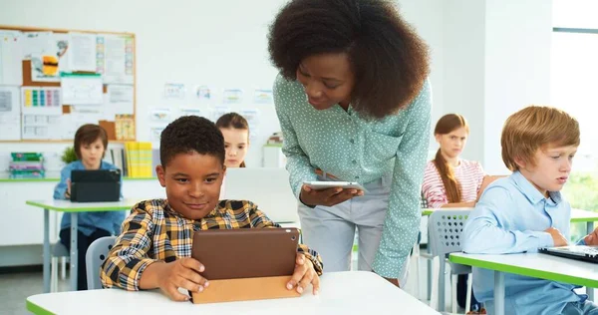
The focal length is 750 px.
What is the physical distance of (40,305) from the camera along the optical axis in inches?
60.3

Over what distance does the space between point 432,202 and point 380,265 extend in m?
2.58

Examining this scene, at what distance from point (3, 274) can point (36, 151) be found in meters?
1.05

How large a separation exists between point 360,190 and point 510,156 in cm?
69

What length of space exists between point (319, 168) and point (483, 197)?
0.55 meters

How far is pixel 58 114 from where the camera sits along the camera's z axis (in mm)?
6289

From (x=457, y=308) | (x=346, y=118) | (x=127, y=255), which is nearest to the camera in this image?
(x=127, y=255)

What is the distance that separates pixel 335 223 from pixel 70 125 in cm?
447

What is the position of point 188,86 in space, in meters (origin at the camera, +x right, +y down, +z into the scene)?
(-0.97, -0.63, 6.66)

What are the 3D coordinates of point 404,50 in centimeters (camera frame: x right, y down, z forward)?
(28, -28, 199)

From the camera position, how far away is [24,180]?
6000 millimetres

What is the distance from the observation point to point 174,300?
158 cm

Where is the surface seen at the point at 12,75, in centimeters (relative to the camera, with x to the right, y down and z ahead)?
(-233, -67, 614)

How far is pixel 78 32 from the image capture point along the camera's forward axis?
633cm

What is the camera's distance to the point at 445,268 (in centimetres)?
305

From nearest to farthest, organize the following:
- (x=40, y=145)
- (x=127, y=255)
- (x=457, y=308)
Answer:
(x=127, y=255) → (x=457, y=308) → (x=40, y=145)

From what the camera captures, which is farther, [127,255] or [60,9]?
[60,9]

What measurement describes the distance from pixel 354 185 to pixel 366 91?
10.7 inches

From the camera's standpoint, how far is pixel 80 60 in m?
6.34

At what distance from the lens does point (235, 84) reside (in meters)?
6.80

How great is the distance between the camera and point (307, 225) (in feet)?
7.95

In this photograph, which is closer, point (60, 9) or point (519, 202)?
point (519, 202)
